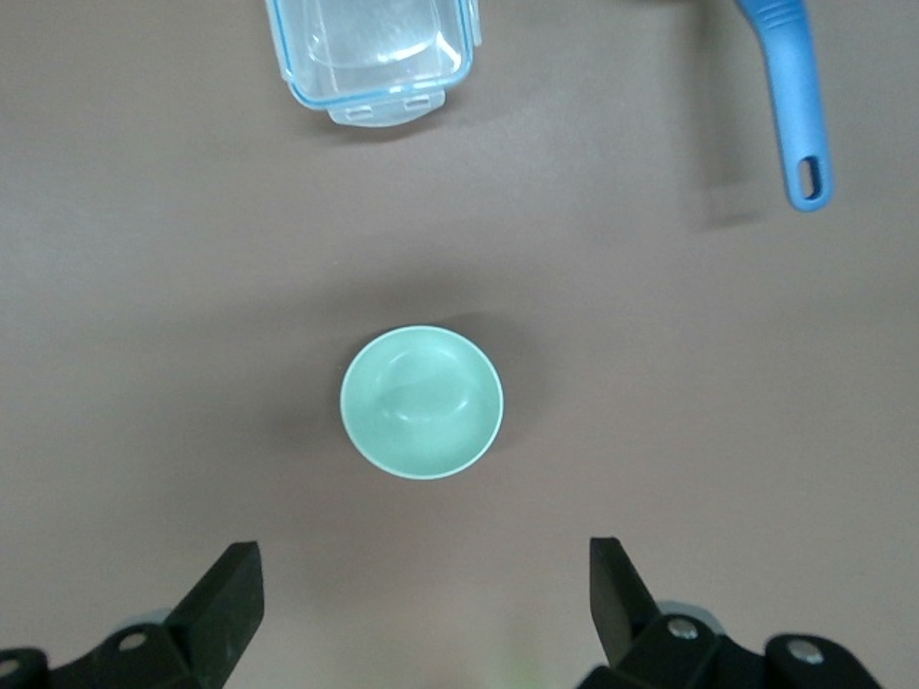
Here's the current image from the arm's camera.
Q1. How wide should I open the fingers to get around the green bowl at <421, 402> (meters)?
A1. 0.138 m.

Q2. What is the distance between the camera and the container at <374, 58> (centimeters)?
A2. 39.3 cm.

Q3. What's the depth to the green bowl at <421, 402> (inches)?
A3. 19.7 in.

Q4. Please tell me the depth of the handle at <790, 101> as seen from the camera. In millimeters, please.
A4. 356 mm.

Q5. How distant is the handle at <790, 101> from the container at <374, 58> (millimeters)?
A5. 282 mm.

